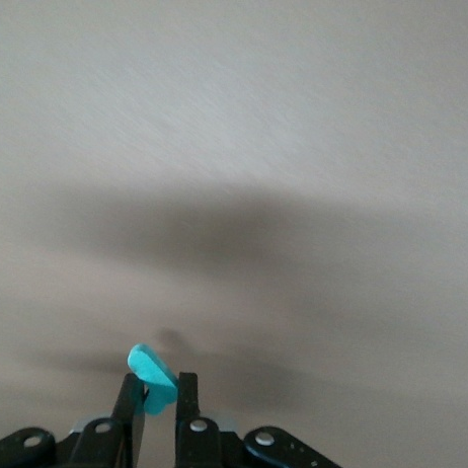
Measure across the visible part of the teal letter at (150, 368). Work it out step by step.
Physical size ≈ 2.6 cm
Edge pixels: (142, 344), (165, 407)
Apparent size = √((165 − 142)² + (407 − 344)²) = 67 px
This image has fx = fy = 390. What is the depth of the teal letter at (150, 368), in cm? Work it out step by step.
Distance = focal length × physical size ÷ apparent size = 390 × 2.6 ÷ 67 = 15.1 cm
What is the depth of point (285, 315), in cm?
18.2
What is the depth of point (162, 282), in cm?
18.4
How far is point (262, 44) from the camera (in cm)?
16.2
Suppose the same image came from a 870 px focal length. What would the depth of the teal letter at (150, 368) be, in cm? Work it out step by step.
Distance = focal length × physical size ÷ apparent size = 870 × 2.6 ÷ 67 = 33.8 cm
